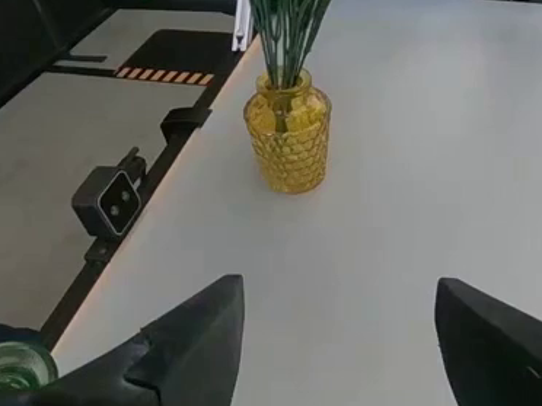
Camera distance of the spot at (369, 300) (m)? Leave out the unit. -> 0.342
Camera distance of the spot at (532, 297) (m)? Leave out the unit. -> 0.325
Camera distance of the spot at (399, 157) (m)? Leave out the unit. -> 0.444
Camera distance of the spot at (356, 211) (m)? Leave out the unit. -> 0.404
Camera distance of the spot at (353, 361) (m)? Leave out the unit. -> 0.311
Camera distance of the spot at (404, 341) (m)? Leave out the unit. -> 0.315
